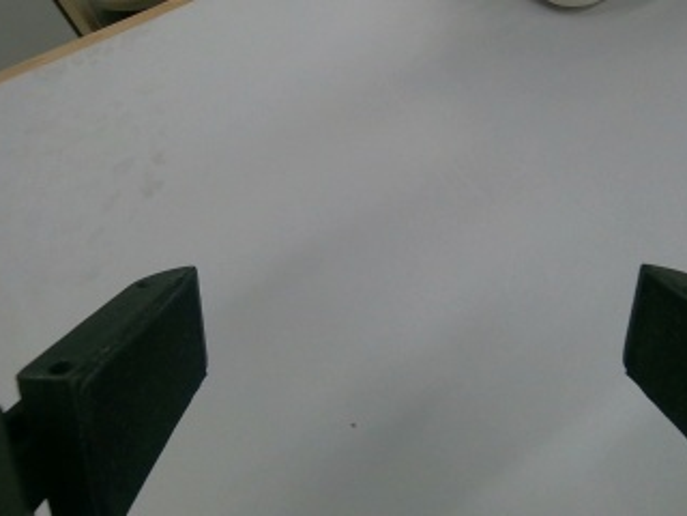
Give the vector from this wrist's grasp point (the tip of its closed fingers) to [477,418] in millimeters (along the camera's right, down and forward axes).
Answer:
(30, 45, 39)

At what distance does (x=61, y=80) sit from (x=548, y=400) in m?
0.359

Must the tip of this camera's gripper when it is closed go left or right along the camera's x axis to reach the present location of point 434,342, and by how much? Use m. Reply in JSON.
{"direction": "right", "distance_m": 0.019}

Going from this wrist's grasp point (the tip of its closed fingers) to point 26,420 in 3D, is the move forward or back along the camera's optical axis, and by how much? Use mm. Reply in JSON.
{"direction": "back", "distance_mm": 51}

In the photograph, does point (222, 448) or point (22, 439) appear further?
point (222, 448)

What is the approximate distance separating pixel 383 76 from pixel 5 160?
23.0 centimetres

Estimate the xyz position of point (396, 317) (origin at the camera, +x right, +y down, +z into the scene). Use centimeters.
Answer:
(2.0, 2.3, 17.8)

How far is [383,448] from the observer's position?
0.499 ft

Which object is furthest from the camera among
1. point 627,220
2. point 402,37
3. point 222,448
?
point 402,37

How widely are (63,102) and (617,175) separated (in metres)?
0.330

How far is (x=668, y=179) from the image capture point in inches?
7.47

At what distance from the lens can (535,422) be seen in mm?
147

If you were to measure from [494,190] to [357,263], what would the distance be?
70 mm

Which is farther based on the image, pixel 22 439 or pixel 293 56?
pixel 293 56

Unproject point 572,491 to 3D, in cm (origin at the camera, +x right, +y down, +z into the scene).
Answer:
(6.8, 6.9, 13.4)

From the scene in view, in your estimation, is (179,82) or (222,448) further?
(179,82)

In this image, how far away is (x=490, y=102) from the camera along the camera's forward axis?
0.775 feet

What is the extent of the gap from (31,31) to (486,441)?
4.600 feet

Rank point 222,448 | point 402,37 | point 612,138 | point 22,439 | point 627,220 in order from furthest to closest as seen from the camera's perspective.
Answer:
point 402,37
point 612,138
point 627,220
point 222,448
point 22,439

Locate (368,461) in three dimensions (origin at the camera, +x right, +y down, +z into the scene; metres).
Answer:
(0.008, 0.066, 0.151)

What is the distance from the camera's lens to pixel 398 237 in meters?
0.199

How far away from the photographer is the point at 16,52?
1150 mm

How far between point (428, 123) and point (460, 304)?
10.5 cm

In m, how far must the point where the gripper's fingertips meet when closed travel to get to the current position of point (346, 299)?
0.075

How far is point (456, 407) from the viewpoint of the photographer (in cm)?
15.5

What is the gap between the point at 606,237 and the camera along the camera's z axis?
7.09 inches

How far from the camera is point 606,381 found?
0.150m
